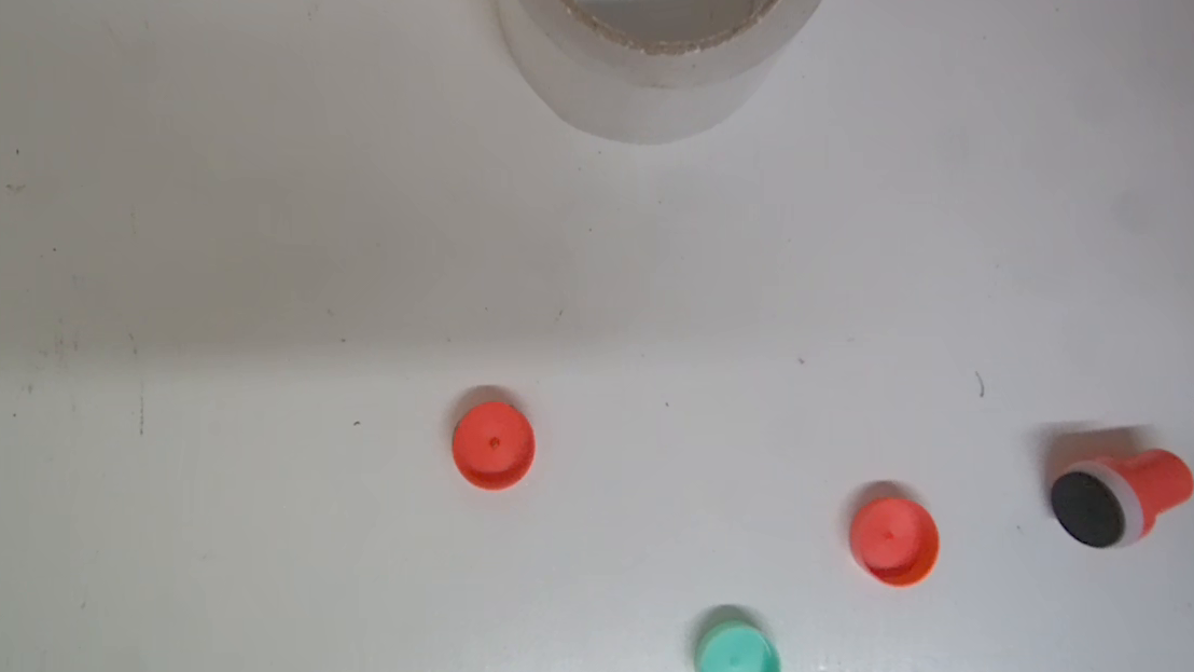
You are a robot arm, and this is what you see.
To stack the small green cap at <736, 657> on top of the red cap at <491, 437>, which way across the picture must the small green cap at <736, 657> be moved, right or left?
(A) right (B) left
-> B
If a tool must reach the small green cap at <736, 657> from the side not facing the red cap at <491, 437>, is that left or right, from the camera's view?
(A) left (B) right
-> B
Treating the image as a 2D array with row 0 at the bottom, is the small green cap at <736, 657> in a higher-numbered row than the red cap at <491, 437>?
(A) no (B) yes
-> A
